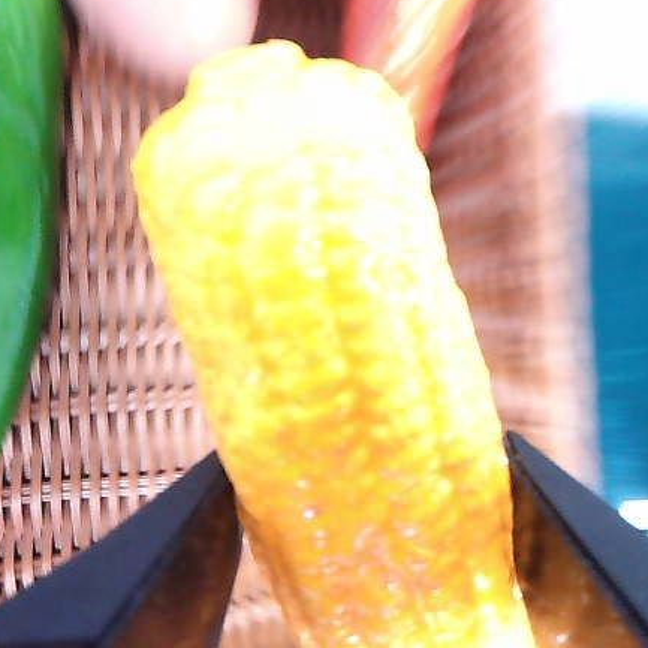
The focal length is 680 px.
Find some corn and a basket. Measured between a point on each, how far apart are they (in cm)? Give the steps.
Corn: at (291, 217), depth ≈ 8.3 cm
Basket: at (111, 427), depth ≈ 20.7 cm
Difference across the image ≈ 8.6 cm
Depth difference = 20.7 - 8.3 = 12.4 cm
Straight-line distance = √(difference across the image² + depth difference²) = √(8.6² + 12.4²) = 15.1 cm
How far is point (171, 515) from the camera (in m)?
0.091
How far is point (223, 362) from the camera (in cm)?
8.8
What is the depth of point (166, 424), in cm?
20.9
